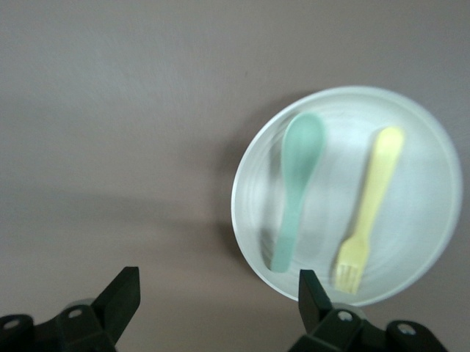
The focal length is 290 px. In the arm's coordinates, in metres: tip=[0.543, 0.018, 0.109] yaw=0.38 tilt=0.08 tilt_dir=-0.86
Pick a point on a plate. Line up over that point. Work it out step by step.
Plate: pixel (432, 182)
Where the gripper would land: (223, 226)
Gap right in the picture ~ 0.200 m
Gap up in the picture ~ 0.037 m
Picture right, in the arm's axes = (cos(yaw), sin(yaw)) = (cos(0.38), sin(0.38)) = (0.929, 0.371)
Picture up, in the arm's axes = (-sin(yaw), cos(yaw)) = (-0.371, 0.929)
Move = gap right * picture right + gap up * picture up = 0.200 * (0.929, 0.371) + 0.037 * (-0.371, 0.929) = (0.172, 0.109) m
Goal = tip + move = (0.543, 0.018) + (0.172, 0.109) = (0.715, 0.127) m
Distance to move = sqrt(0.172**2 + 0.109**2) = 0.204 m
Lined up before moving (within 0.02 m)? 0.204 >= 0.02, so no
